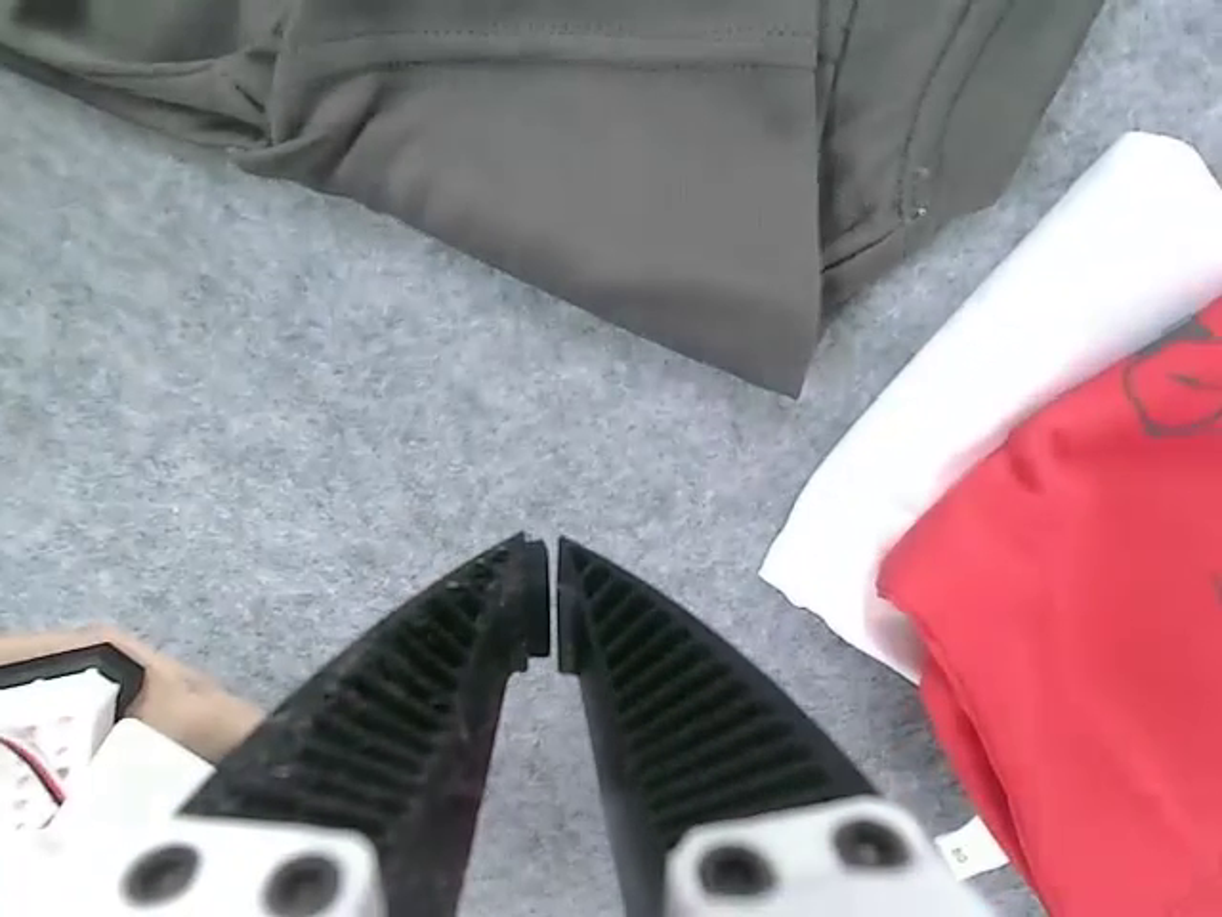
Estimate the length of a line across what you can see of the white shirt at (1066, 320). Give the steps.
Actual size ≈ 14.4 cm
Edges: (827, 626), (1197, 154)
Apparent size = √((1197 - 827)² + (626 - 154)²) = 600 px
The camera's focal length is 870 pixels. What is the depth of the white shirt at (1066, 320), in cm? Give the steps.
Depth = focal length × actual size / apparent size = 870 × 14.4 / 600 = 20.9 cm
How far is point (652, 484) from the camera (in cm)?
24.0
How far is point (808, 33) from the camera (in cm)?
20.1
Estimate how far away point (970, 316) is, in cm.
21.9
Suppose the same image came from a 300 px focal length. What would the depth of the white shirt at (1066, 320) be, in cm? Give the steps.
Depth = focal length × actual size / apparent size = 300 × 14.4 / 600 = 7.2 cm
